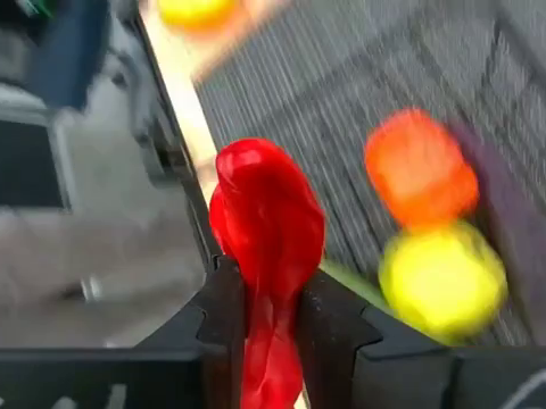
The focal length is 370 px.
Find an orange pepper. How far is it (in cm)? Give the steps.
Position in the image: (422, 176)
Edges: (388, 119), (448, 221)
Size in the image = √((448 - 388)² + (221 - 119)²) = 118 px
True size ≈ 7.7 cm
Depth = focal length × true size / size in the image = 370 × 7.7 / 118 = 24.1 cm
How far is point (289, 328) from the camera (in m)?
0.09
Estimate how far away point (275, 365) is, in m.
0.10
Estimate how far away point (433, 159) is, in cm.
22.3
